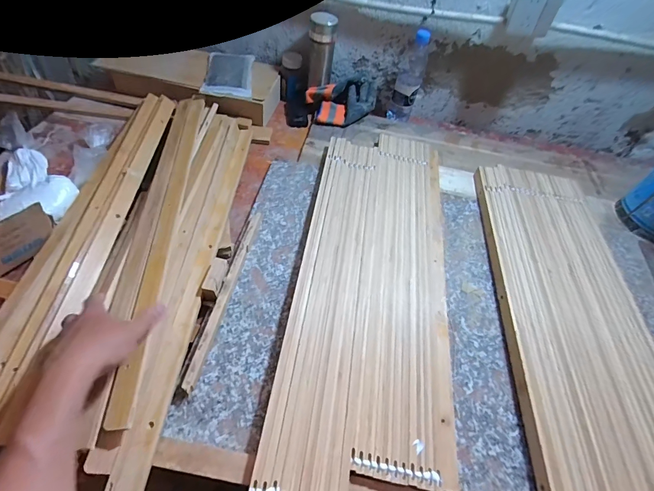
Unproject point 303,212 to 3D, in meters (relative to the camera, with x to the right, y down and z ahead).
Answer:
(-0.048, -0.067, 0.680)

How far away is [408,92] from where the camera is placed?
2.839 ft

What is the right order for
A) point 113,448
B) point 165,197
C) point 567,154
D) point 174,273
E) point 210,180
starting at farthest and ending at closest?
point 567,154 → point 210,180 → point 165,197 → point 174,273 → point 113,448

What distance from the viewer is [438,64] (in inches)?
33.72

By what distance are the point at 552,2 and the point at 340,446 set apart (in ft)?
2.880

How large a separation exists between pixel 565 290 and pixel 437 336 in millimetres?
262

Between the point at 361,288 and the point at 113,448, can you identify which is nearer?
the point at 113,448

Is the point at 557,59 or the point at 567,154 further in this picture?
the point at 567,154

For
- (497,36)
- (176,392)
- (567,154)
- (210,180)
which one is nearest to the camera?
(176,392)

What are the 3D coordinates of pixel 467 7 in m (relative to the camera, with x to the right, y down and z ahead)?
(0.311, -0.527, 0.755)

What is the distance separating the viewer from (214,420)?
0.442 meters

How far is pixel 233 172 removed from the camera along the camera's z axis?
0.697m

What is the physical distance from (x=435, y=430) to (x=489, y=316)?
0.232m

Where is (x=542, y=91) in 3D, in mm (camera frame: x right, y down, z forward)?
(551, -392, 871)

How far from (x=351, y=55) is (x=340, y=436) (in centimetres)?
85.7

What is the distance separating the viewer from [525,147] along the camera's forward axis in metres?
0.925

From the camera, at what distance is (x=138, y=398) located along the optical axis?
1.367 feet

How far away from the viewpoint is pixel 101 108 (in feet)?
2.738

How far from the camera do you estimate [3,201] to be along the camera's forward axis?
564 millimetres

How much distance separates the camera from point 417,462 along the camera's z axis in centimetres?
41.6

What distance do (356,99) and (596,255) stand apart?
63.4cm

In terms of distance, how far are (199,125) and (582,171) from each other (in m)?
0.933

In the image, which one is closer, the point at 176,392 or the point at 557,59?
the point at 176,392
